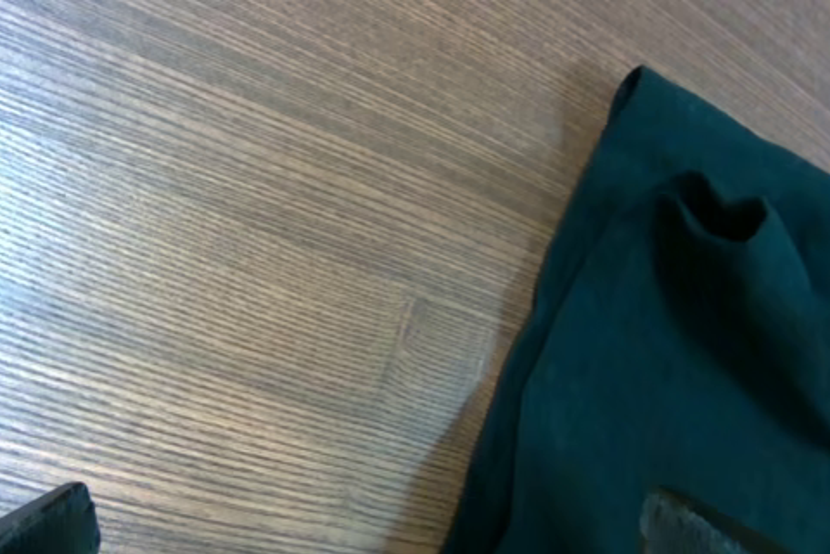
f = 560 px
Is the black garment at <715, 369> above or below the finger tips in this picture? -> above
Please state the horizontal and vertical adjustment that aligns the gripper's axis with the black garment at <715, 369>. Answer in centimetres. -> right: 16 centimetres, down: 7 centimetres
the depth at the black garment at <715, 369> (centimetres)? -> 26 centimetres
